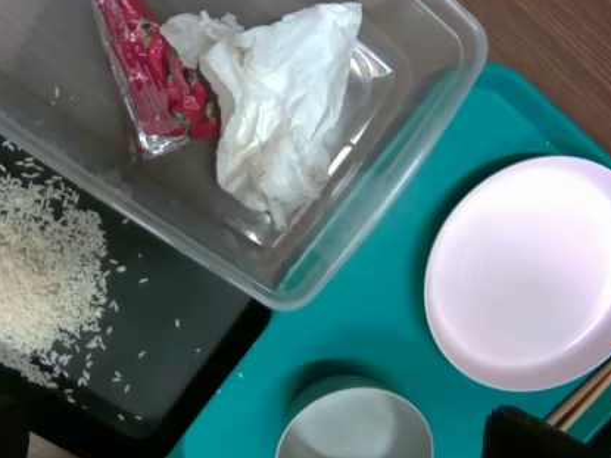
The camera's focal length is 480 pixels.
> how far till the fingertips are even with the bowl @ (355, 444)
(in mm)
224 mm.
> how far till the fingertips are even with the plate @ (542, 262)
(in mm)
271 mm.
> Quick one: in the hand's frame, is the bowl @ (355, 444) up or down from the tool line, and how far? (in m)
Down by 0.252 m.
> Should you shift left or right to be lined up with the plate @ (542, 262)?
Right.
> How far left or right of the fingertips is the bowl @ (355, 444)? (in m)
Right by 0.083 m.
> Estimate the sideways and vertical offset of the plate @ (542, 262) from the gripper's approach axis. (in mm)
Right by 229 mm; down by 102 mm.
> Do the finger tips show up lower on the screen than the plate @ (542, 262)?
Yes.
